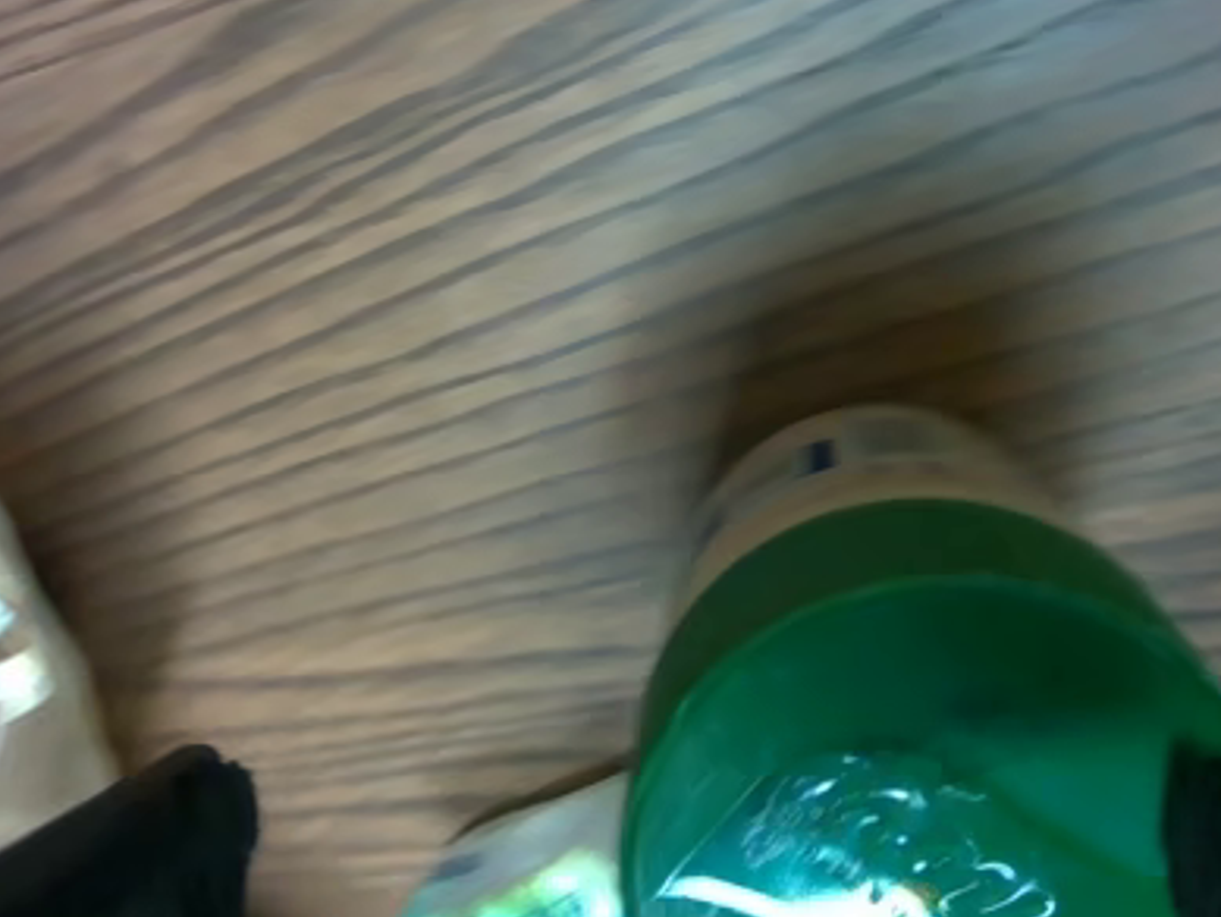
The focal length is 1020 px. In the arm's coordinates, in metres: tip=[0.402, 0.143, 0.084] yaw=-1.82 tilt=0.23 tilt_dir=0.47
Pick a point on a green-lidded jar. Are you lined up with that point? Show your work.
Green-lidded jar: at (933, 686)
Spot straight below the gripper: (744, 754)
Offset right in the picture ≈ 0.018 m
Offset up in the picture ≈ 0.009 m
Picture right, in the arm's axes = (cos(yaw), sin(yaw)) = (cos(-1.82), sin(-1.82)) = (-0.247, -0.969)
Picture up, in the arm's axes = (-sin(yaw), cos(yaw)) = (0.969, -0.247)
Move = offset right × picture right + offset up × picture up = 0.018 × (-0.247, -0.969) + 0.009 × (0.969, -0.247) = (0.004, -0.020) m
New position = tip + move = (0.402, 0.143) + (0.004, -0.020) = (0.406, 0.123) m
Length of the move = √(0.004² + (-0.020)²) = 0.02040 m
Lined up (within 0.02 m)? 0.02040 ≥ 0.02, so no
